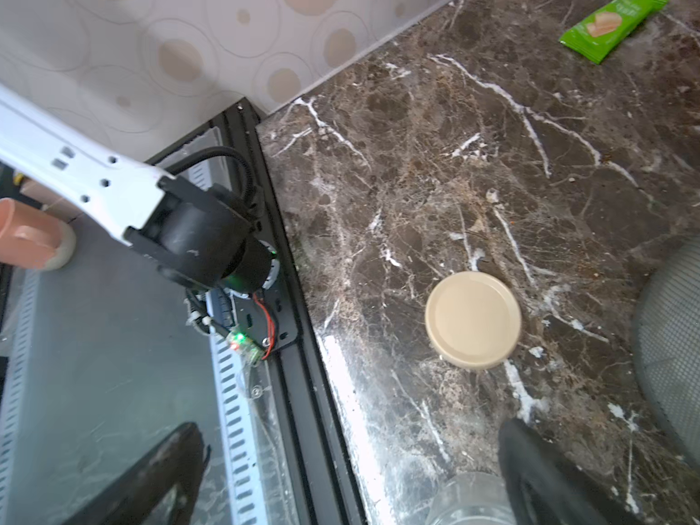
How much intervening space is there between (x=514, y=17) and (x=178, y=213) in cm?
46.5

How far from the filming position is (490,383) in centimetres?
26.8

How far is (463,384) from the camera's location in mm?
274

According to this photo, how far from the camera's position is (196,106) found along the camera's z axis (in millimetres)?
513

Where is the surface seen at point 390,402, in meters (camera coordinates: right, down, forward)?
(0.039, 0.124, 0.289)

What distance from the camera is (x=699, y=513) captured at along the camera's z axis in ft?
0.664

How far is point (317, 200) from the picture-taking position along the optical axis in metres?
0.401

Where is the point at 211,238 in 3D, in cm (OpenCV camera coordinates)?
(-11.7, -1.8, 25.7)

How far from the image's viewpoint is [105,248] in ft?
1.660

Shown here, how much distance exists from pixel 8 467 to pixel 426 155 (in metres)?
0.676

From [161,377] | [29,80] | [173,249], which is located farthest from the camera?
[29,80]

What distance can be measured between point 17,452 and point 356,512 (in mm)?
489

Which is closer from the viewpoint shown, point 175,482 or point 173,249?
point 175,482

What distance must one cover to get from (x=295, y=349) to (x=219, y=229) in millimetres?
148

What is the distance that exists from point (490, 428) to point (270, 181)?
384 mm

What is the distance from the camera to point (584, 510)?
6.2 cm

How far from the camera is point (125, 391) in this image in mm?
392

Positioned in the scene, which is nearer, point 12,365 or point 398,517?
point 398,517

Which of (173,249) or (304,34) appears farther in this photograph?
(304,34)

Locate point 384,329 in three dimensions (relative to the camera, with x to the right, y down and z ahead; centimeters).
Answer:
(3.6, 6.4, 31.5)

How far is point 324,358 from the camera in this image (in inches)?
12.81

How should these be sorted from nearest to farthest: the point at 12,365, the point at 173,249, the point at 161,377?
1. the point at 173,249
2. the point at 161,377
3. the point at 12,365

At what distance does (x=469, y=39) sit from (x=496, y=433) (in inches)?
17.41
